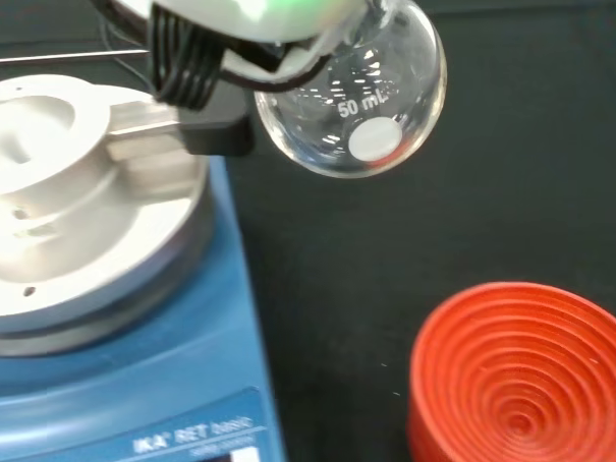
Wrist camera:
<question>distance camera pixel (359, 300)</question>
<answer>Roughly 33.3 cm.</answer>
<question>Identify whichever of pixel (78, 458) and pixel (462, 281) lies farther from the camera.</question>
<answer>Pixel (462, 281).</answer>
<question>Report the depth difference of pixel (351, 235) with respect to pixel (249, 425).</question>
<answer>Roughly 13.6 cm.</answer>
<question>Please tell me the depth of pixel (209, 405) as seen from the camera.</question>
<answer>Roughly 23.4 cm.</answer>
<question>What depth would a depth sensor at the camera report for pixel (189, 243)?</question>
<answer>Roughly 26.6 cm.</answer>
<question>Estimate the true distance between pixel (78, 458) and pixel (189, 243).</question>
<answer>Roughly 9.2 cm.</answer>
